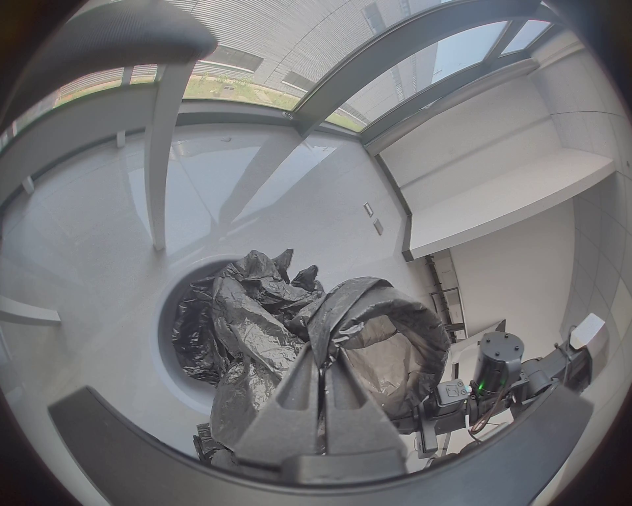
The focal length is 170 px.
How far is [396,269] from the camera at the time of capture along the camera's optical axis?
1383 mm

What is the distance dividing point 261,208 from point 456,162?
8.677ft

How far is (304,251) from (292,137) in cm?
72.9

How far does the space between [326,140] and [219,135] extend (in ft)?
3.123

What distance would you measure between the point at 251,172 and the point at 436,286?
10.414ft

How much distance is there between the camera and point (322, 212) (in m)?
0.861

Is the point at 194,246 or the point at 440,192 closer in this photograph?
the point at 194,246

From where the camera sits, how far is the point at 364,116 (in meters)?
1.542

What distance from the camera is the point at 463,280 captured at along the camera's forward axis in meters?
2.256

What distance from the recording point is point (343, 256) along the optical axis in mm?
866

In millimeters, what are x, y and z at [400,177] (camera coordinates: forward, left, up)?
(2267, -1267, 1146)

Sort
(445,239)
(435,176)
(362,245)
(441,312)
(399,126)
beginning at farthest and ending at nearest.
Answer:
(441,312), (435,176), (399,126), (445,239), (362,245)

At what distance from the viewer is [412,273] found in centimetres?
172.8

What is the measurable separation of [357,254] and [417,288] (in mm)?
1256

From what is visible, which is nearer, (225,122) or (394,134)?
(225,122)

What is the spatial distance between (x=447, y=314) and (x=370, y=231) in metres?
2.848

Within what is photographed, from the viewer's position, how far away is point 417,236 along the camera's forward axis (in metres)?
1.723

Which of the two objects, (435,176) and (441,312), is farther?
(441,312)

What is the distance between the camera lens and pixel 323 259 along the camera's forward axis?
0.749 meters

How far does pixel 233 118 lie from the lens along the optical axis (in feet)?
1.915

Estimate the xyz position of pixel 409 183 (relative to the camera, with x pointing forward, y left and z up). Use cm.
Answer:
(224.1, -141.2, 105.4)

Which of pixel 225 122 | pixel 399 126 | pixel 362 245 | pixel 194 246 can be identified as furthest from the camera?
pixel 399 126

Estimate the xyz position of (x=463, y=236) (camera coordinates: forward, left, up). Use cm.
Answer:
(123.9, -134.5, 15.9)
